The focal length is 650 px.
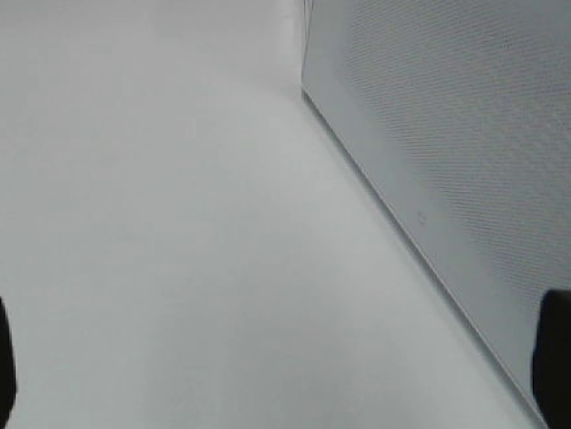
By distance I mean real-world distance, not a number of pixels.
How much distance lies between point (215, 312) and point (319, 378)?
75 millimetres

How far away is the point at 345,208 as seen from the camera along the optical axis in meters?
0.465

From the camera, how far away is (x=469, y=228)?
1.270ft

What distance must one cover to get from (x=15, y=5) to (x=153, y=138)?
22.2 cm

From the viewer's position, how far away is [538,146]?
0.315 metres

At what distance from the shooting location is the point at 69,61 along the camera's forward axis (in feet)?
1.800

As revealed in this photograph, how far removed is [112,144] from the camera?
49.2 centimetres

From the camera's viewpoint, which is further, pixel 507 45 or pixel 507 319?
pixel 507 319

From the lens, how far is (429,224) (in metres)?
0.427

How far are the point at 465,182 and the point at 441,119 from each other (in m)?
0.039

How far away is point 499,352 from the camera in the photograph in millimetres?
398

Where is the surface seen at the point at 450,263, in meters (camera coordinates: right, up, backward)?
(0.105, -0.031, -0.419)

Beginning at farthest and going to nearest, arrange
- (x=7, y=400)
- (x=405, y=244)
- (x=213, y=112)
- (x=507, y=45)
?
(x=213, y=112) > (x=405, y=244) > (x=507, y=45) > (x=7, y=400)

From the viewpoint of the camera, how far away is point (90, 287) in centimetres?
41.3

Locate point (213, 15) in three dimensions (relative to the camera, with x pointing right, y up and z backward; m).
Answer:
(-0.068, 0.188, -0.601)

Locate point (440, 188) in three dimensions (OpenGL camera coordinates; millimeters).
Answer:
(95, 16, -401)

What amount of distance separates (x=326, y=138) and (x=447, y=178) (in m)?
0.140

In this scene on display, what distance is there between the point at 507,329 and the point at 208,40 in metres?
0.355

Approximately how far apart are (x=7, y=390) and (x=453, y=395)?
31.2 cm

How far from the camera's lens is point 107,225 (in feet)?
1.456

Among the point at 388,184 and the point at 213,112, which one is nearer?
the point at 388,184

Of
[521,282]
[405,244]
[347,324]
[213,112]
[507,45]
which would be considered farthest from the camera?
[213,112]
